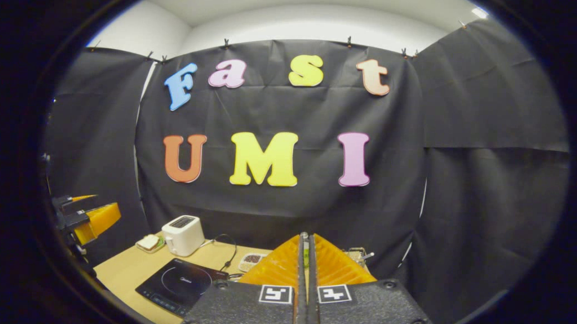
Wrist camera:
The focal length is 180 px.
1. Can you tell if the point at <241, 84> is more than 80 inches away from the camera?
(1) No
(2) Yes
(1) No
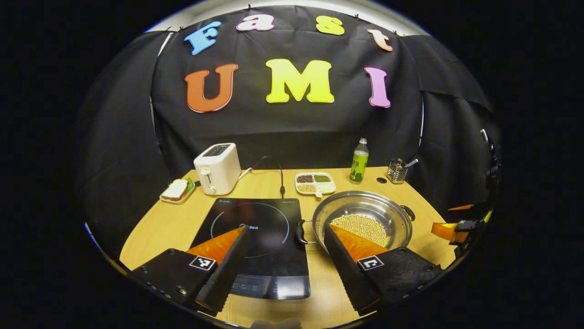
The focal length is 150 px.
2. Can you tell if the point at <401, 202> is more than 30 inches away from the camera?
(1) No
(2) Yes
(1) No
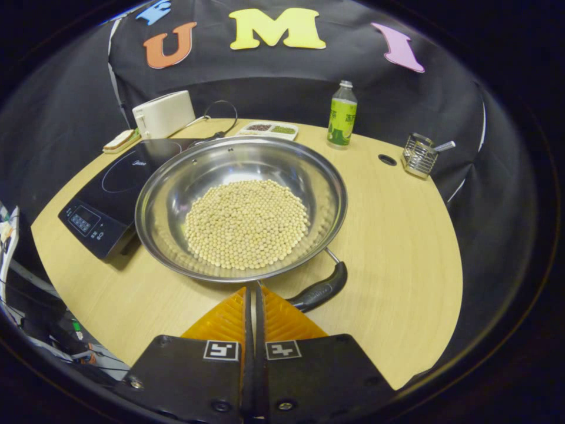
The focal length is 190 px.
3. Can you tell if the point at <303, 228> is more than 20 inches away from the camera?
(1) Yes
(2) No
(2) No
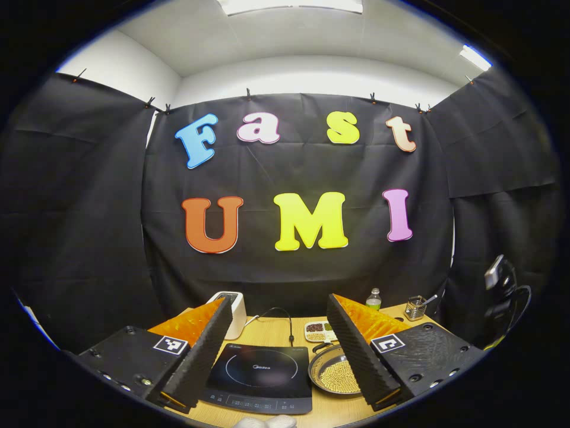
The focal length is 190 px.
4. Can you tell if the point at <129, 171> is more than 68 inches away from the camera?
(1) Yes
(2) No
(2) No
